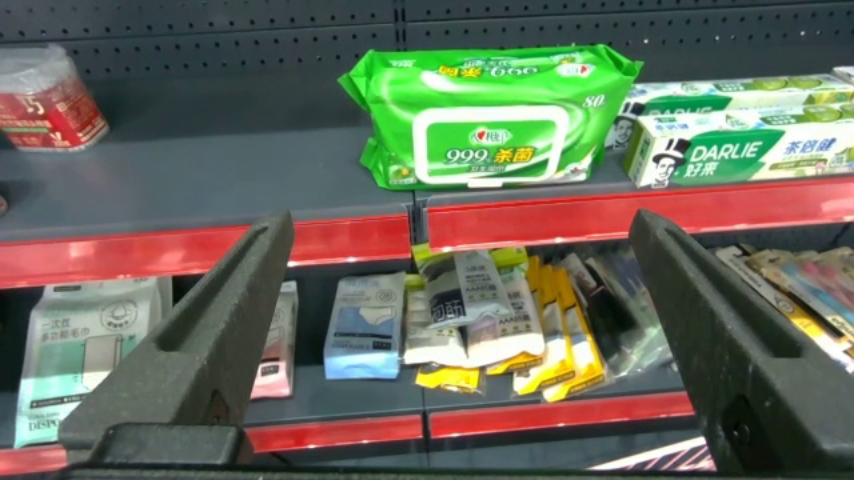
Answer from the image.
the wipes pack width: 94 mm.
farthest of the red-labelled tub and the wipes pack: The red-labelled tub.
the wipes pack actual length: 154 mm.
